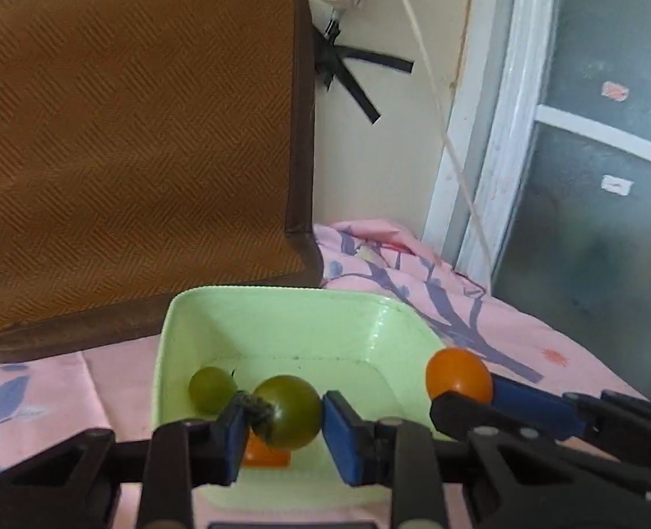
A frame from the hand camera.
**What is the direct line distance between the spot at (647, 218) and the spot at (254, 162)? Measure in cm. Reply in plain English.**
Estimated: 45.9 centimeters.

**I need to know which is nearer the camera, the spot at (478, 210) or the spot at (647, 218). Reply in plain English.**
Pretty sure it's the spot at (647, 218).

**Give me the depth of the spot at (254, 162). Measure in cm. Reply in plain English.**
The spot at (254, 162) sits about 41.4 centimeters away.

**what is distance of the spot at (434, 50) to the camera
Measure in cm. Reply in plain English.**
Its depth is about 53.8 centimeters.

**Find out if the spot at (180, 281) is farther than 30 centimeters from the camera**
yes

